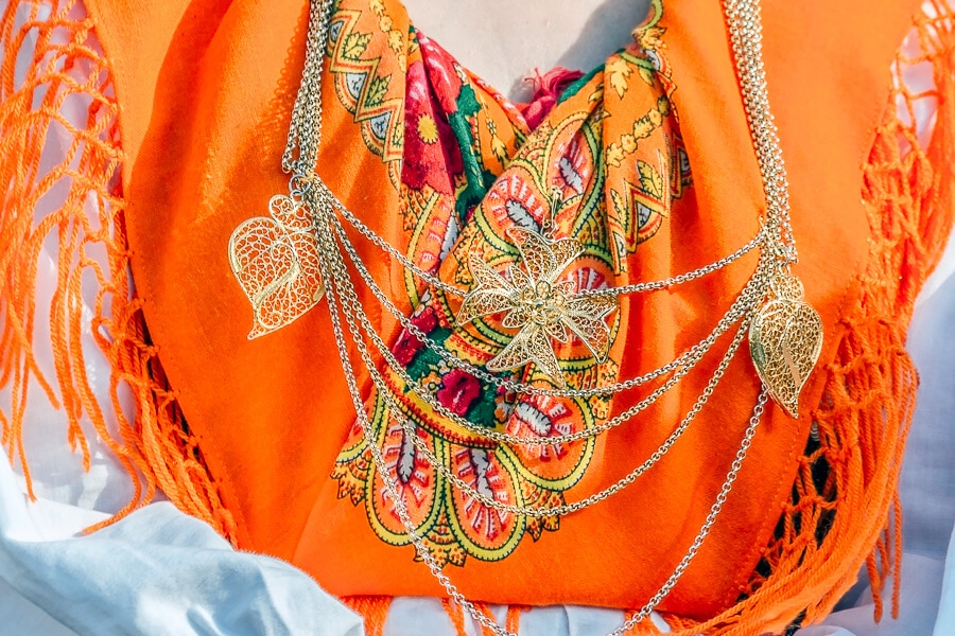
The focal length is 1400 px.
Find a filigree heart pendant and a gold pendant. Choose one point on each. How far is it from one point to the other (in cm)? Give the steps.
Filigree heart pendant: pixel (785, 341), depth ~ 57.2 cm
Gold pendant: pixel (277, 264), depth ~ 56.9 cm
Offset in the image plane ~ 21.0 cm
Depth offset = 57.2 - 56.9 = 0.3 cm
Straight-line distance = sqrt(offset in the image plane**2 + depth offset**2) = sqrt(21.0**2 + 0.3**2) = 21.0 cm
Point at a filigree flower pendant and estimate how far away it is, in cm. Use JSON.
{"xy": [538, 304], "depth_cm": 57.2}
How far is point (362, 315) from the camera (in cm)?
57.7
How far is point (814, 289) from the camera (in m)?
0.58
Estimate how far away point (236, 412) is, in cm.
57.5
